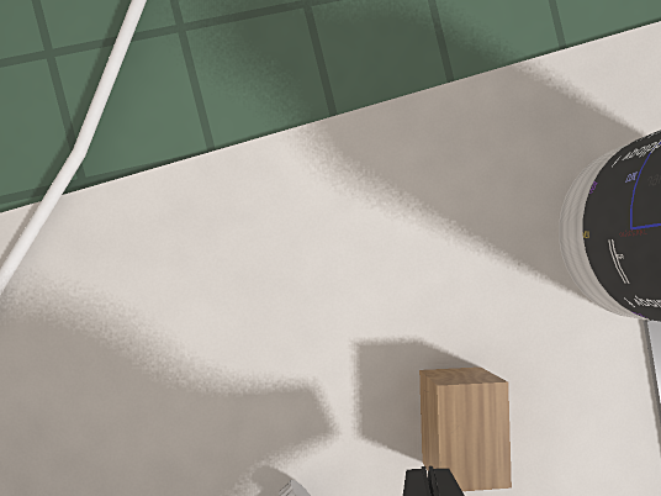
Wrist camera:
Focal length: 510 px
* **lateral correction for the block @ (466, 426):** right by 1.3 cm
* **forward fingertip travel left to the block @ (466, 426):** 1.4 cm
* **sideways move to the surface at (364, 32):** left by 1.2 cm
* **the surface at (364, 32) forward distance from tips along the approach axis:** 9.2 cm
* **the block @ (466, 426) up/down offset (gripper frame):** up by 0.6 cm
